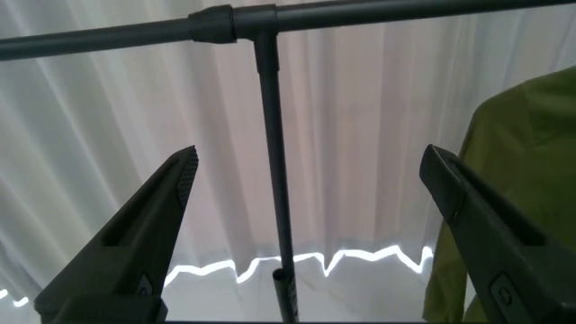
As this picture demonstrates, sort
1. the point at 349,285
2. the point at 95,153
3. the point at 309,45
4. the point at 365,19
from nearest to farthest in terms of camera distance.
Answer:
the point at 365,19, the point at 309,45, the point at 95,153, the point at 349,285

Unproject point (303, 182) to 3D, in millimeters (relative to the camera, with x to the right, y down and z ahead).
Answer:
(72, 72, 1168)

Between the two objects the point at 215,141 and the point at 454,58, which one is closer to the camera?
the point at 454,58

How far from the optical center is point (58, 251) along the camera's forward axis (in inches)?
48.59

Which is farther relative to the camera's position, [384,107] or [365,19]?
[384,107]

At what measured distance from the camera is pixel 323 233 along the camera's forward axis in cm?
126.5

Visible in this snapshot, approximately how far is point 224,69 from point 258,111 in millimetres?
173

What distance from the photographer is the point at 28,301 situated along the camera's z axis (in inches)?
50.31

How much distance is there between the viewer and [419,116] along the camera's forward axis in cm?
100.2

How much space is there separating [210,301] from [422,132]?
110.3cm

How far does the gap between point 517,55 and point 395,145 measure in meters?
0.440

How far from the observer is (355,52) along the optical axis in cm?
86.6

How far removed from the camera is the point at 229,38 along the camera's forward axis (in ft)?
0.979

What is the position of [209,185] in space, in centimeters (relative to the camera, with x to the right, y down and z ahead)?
(-29.3, 8.2, 111.3)

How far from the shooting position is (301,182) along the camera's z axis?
1.168 meters

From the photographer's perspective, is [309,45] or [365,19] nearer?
[365,19]

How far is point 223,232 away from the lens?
1.246 meters

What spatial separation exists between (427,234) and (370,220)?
0.258 meters

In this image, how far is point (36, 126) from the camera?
3.057 feet

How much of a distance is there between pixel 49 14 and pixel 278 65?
81.3 centimetres

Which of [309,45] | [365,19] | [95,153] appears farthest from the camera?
[95,153]

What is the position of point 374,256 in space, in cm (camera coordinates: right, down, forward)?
(42.0, 43.3, 137.1)

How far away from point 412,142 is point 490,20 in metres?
0.432
